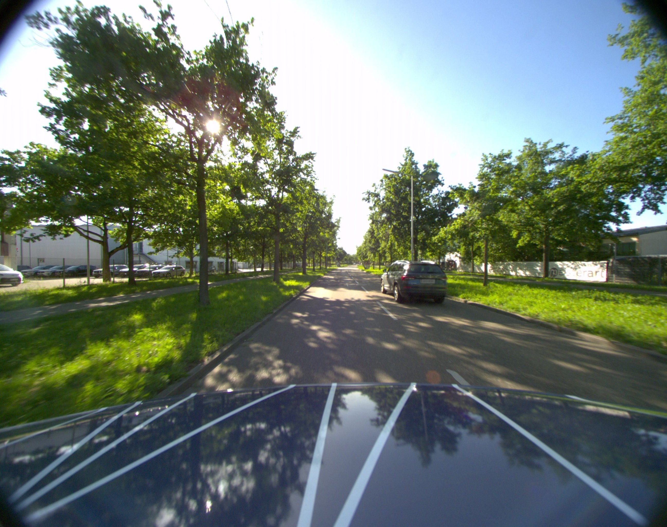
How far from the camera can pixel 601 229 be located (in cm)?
1612

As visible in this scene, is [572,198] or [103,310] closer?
[103,310]

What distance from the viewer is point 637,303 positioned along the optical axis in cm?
784

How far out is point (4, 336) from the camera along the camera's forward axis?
195 inches

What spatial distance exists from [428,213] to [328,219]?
14.2 metres

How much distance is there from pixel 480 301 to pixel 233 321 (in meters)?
8.79

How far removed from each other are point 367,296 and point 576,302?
25.3 feet

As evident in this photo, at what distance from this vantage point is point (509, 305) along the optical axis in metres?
8.32

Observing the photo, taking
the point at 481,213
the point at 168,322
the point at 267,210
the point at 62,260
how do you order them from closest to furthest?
the point at 168,322
the point at 481,213
the point at 267,210
the point at 62,260

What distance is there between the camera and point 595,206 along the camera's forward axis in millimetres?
13809

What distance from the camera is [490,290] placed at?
1231cm

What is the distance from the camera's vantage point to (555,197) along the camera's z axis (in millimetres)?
12775

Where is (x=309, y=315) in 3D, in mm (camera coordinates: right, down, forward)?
(-825, 1633, 7684)

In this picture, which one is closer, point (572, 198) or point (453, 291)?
point (453, 291)

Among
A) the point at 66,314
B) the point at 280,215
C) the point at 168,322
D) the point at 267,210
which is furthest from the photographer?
the point at 280,215

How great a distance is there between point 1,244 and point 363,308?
3400 centimetres

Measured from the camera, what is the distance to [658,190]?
11076mm

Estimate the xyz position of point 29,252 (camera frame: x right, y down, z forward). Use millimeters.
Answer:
(-54407, -2450, 41807)

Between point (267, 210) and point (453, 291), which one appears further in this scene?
point (267, 210)

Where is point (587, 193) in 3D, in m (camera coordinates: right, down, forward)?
(12.71, -3.64, 11.79)

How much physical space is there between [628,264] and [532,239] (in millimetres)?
8230

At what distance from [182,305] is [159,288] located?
631 cm

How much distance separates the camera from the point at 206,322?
20.6 ft
